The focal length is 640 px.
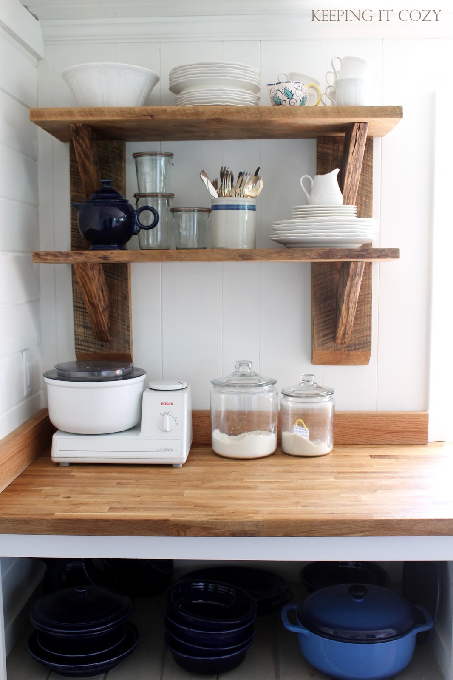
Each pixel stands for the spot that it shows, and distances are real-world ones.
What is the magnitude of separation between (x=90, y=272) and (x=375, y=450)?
0.99m

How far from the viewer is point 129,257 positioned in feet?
5.59

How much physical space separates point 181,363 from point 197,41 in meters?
0.97

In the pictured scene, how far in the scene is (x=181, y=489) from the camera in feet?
5.27

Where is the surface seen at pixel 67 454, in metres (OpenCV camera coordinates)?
(-0.44, 0.32, 1.77)

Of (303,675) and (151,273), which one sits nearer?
(303,675)

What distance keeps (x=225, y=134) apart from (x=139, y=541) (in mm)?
1132

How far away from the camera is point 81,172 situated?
180 centimetres

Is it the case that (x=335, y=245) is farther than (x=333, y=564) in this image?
No

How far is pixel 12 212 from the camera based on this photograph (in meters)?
1.76

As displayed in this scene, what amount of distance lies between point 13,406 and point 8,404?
0.04m

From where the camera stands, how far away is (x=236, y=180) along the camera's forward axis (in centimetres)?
193

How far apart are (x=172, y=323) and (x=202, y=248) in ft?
0.92

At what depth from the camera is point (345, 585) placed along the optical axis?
1.75m

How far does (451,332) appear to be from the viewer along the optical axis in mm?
1979

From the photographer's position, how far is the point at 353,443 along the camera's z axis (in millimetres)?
1985

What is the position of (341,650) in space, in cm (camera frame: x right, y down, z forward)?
(28, 75, 155)

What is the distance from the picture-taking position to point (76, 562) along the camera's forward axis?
75.2 inches

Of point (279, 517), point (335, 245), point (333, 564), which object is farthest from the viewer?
point (333, 564)

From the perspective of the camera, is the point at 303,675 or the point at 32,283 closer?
the point at 303,675

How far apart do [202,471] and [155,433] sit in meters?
0.17

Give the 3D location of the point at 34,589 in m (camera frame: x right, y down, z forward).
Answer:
(-0.58, 0.76, 1.95)

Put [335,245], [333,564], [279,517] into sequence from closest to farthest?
[279,517]
[335,245]
[333,564]
